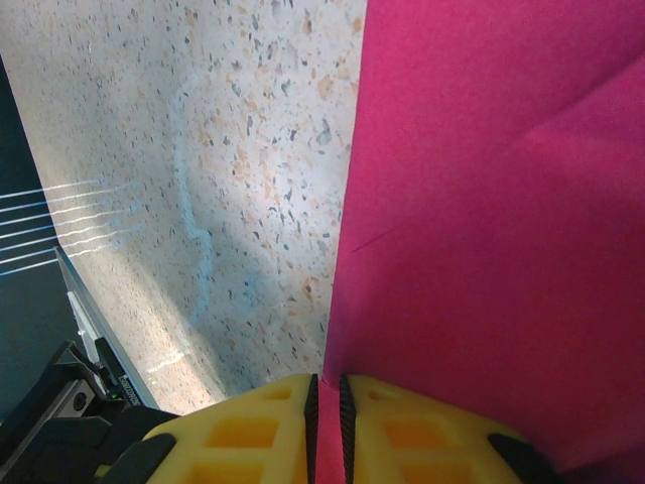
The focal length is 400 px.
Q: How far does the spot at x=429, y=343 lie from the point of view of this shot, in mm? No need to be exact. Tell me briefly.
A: Depth: 71 mm.
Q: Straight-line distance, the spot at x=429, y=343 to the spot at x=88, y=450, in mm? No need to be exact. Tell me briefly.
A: About 99 mm, straight-line.
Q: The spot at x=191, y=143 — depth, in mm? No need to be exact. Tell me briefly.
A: It's roughly 124 mm from the lens.
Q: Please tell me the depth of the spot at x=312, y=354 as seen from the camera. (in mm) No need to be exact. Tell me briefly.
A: Around 106 mm.
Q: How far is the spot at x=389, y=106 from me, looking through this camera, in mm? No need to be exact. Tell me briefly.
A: Its depth is about 62 mm.
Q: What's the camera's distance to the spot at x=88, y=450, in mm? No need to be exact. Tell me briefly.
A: It's about 107 mm away.
